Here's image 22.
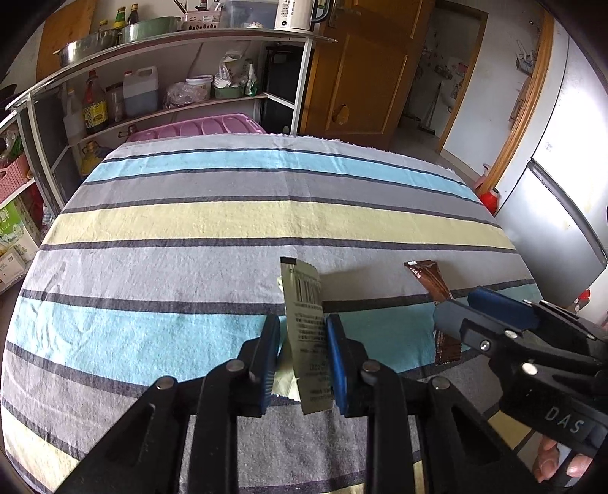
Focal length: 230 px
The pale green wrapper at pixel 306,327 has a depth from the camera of 11.0 cm.
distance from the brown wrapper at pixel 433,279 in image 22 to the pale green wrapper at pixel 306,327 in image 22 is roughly 9.8 cm
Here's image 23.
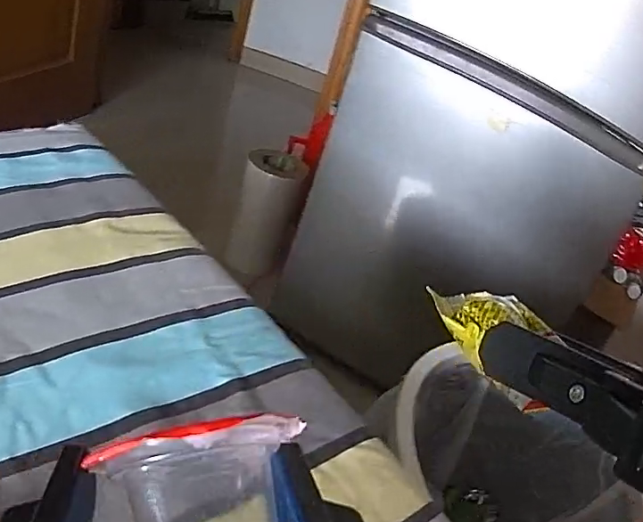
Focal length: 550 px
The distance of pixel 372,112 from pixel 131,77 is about 156.0 cm.
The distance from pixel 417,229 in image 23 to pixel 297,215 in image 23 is 33.7 cm.
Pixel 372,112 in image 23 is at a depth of 80.3 cm.
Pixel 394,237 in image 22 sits 19.0 cm from the camera.
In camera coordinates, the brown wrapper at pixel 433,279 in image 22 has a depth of 14.4 cm.
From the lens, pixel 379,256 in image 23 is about 90.0 cm away.
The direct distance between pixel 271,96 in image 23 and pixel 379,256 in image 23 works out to 158.4 cm.
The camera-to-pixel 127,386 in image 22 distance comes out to 8.5 cm.
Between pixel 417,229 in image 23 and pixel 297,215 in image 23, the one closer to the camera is pixel 417,229 in image 23.
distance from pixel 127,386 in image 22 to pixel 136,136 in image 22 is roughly 98.3 cm
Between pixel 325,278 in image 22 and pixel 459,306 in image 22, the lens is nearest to pixel 459,306 in image 22.
